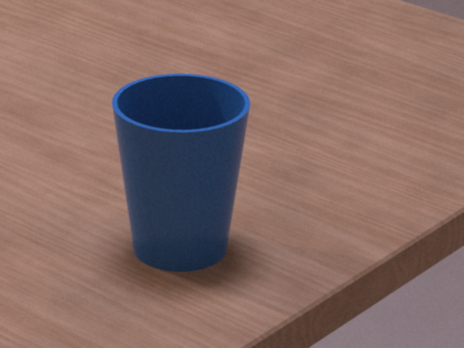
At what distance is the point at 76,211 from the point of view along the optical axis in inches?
46.20

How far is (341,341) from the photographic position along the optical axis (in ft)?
9.005

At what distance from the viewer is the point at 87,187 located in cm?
120.2

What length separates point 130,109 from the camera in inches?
43.76

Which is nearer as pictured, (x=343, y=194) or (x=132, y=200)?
(x=132, y=200)

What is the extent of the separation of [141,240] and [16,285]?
7.9cm

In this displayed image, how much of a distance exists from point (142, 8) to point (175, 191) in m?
0.423

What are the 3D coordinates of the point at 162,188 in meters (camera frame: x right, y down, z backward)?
(-0.040, 0.008, -1.076)

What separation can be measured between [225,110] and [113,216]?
0.353 ft

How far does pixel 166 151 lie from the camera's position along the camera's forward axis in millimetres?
1062

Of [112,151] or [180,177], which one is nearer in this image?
[180,177]

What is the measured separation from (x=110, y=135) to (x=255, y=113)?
0.106 m

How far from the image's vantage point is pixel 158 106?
1.126 metres

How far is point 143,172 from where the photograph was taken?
1.076 metres

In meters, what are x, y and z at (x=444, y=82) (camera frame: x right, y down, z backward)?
(0.155, -0.067, -1.359)

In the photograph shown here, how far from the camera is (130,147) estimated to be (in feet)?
3.526

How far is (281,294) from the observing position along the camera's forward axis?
3.569ft

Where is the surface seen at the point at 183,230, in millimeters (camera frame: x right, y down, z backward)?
(-28, 33, -1092)

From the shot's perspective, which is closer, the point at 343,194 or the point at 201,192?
the point at 201,192

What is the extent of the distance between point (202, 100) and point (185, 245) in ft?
0.298

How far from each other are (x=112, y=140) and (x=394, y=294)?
5.414ft
